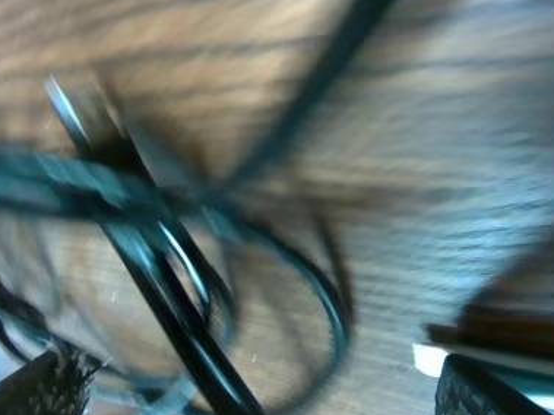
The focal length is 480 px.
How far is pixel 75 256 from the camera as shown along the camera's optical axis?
0.172 m

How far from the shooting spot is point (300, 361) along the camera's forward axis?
0.451 ft

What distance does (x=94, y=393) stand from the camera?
0.238 metres

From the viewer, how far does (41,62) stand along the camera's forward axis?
12.5cm

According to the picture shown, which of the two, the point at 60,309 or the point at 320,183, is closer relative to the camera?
the point at 320,183

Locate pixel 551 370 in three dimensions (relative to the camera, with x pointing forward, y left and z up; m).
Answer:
(0.094, -0.054, -0.032)

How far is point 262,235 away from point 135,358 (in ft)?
0.352

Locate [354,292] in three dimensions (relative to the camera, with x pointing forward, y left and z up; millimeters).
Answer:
(111, -18, -20)

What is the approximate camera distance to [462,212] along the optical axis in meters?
0.085

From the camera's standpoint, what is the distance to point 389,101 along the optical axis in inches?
3.19

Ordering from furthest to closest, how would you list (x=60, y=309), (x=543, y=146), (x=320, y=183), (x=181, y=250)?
(x=60, y=309) → (x=181, y=250) → (x=320, y=183) → (x=543, y=146)

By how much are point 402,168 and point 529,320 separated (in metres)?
0.038

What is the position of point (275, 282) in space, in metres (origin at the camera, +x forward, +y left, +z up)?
(0.124, 0.000, -0.020)

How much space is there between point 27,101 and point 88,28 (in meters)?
0.044

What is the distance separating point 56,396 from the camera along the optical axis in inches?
3.20

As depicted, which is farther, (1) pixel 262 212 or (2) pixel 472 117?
(1) pixel 262 212

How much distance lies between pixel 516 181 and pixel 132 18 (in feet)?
0.270

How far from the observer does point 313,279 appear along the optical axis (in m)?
0.116

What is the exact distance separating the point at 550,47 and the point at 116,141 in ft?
0.332

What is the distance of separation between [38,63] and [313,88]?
8.3 cm

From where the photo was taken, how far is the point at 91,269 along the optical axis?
0.171 metres

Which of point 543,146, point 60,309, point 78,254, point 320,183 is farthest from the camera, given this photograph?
point 60,309
